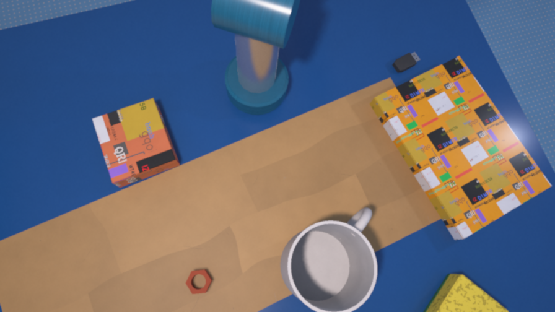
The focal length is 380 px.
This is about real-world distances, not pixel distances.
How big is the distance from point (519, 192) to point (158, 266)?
457mm

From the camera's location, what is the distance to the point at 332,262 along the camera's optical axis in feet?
1.50

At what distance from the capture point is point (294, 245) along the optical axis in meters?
0.36

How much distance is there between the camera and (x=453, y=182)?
475 mm

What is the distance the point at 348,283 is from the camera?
17.30 inches

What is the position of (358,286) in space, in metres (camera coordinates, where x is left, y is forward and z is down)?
(-0.085, 0.397, 0.138)

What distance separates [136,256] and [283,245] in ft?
0.58

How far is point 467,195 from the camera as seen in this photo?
47.1 cm

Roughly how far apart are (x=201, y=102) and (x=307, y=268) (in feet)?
0.84

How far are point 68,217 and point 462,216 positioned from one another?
0.48 metres

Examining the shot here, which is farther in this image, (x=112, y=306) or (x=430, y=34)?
(x=430, y=34)

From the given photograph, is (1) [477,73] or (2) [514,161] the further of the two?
(1) [477,73]

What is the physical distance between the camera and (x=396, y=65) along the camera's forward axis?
53.1 cm

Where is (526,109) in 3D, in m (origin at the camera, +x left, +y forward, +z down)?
(-0.816, 1.228, -0.153)

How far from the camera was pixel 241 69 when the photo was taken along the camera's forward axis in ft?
1.43

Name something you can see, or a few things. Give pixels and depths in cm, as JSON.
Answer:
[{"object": "mug", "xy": [331, 265], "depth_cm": 45.5}, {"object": "nut", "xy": [191, 281], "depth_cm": 43.1}, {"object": "box", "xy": [135, 142], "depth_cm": 45.5}, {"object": "plug", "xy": [406, 62], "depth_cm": 53.2}]

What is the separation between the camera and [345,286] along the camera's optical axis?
44.3cm

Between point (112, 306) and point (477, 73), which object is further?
point (477, 73)
